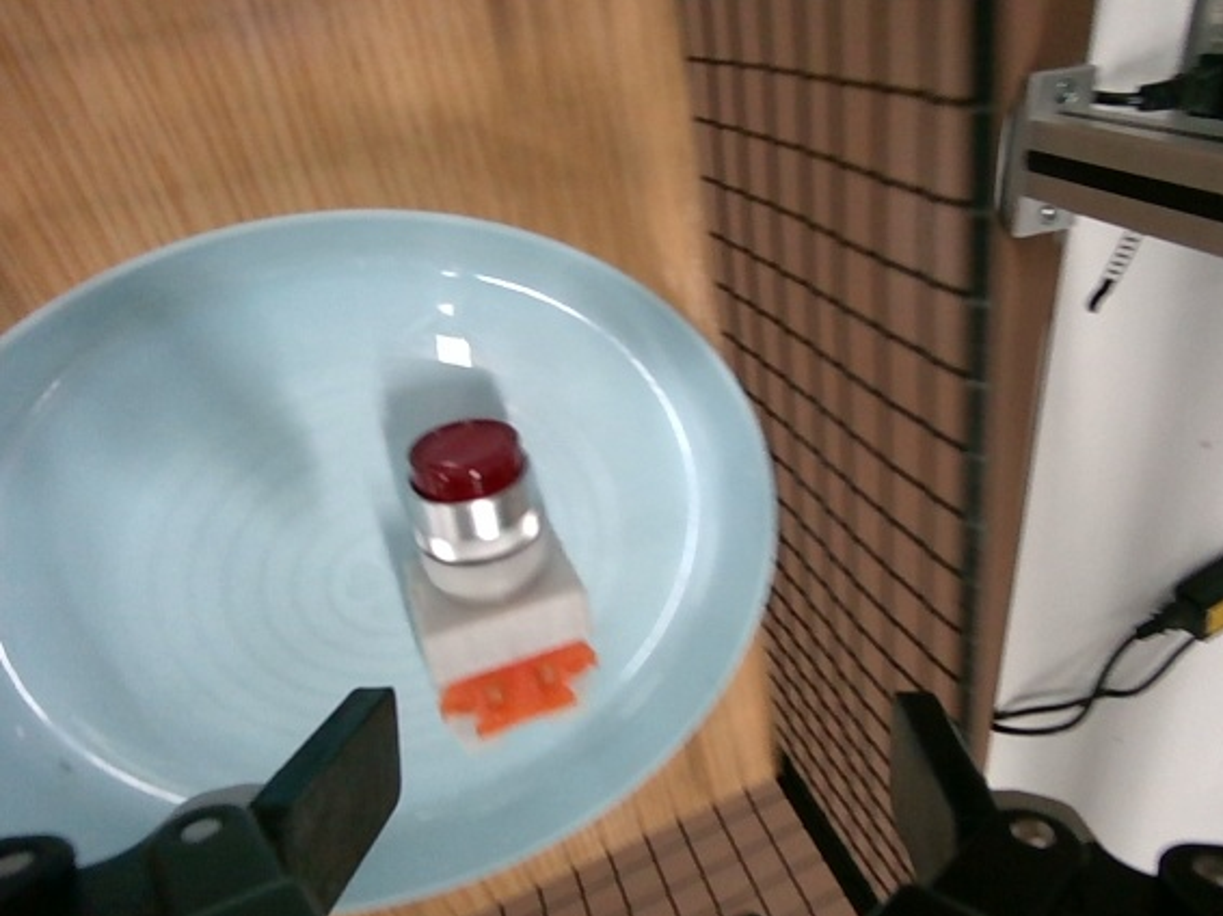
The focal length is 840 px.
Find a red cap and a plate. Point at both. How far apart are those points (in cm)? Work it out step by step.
Red cap: at (467, 463), depth ≈ 17.5 cm
Plate: at (193, 435), depth ≈ 16.7 cm
Difference across the image ≈ 5.4 cm
Depth difference = 17.5 - 16.7 = 0.8 cm
Total distance = sqrt(difference across the image^2 + depth difference^2) = sqrt(5.4^2 + 0.8^2) = 5.5 cm
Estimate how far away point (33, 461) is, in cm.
15.6
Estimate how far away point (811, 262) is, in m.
0.160
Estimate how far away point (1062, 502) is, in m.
0.557
